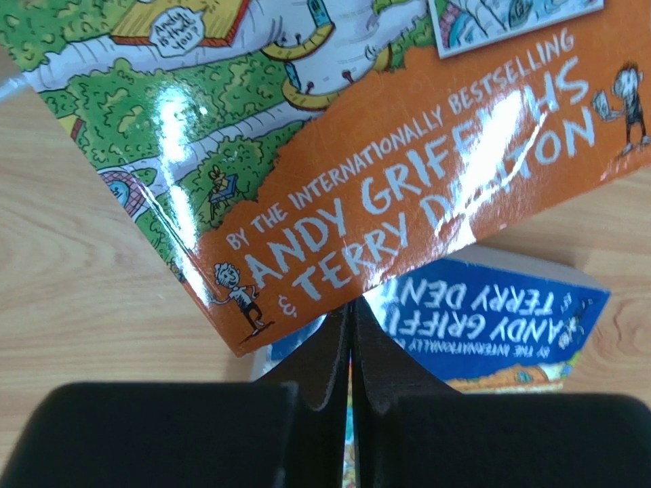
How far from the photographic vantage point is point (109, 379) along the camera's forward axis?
7.06 inches

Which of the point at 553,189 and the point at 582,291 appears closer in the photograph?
the point at 553,189

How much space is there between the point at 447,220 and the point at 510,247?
0.277 ft

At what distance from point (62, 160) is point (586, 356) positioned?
0.240 metres

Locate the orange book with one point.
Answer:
(402, 152)

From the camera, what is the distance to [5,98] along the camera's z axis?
13.8 centimetres

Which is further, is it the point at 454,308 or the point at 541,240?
the point at 541,240

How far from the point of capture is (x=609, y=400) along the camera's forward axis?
32 mm

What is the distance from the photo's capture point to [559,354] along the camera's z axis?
0.177m

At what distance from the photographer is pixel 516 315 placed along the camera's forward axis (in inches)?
6.51

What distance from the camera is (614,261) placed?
0.630 ft

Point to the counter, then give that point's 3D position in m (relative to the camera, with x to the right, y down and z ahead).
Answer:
(36, 234), at (-0.098, -0.003, 0.154)

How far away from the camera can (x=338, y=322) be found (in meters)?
0.116

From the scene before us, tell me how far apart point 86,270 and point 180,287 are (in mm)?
32

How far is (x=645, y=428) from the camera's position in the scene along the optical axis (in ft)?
0.100

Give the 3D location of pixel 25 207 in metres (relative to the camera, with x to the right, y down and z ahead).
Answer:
(-0.099, -0.012, 0.151)

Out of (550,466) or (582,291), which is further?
(582,291)

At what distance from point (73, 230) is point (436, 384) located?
135mm

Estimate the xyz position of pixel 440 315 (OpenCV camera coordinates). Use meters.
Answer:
(0.042, 0.026, 0.158)
